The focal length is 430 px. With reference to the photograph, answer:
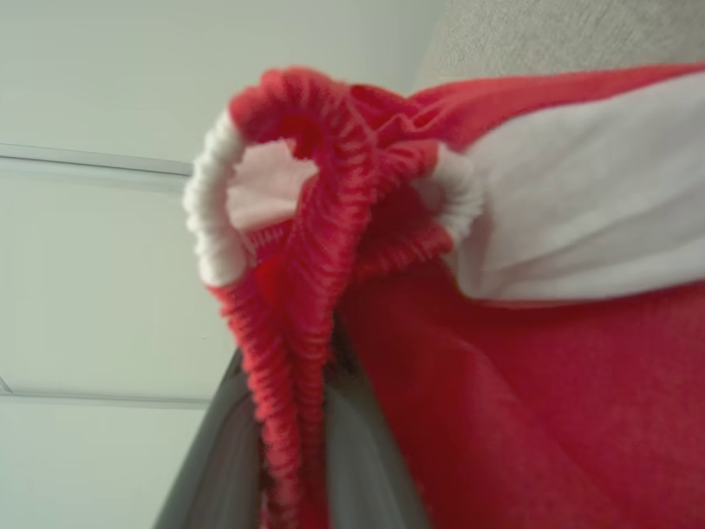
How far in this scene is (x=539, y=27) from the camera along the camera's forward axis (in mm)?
195

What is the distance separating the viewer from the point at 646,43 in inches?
5.76

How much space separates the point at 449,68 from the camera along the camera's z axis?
0.275 meters

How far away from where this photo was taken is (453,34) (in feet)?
0.906

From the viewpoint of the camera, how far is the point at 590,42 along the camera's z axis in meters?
0.168
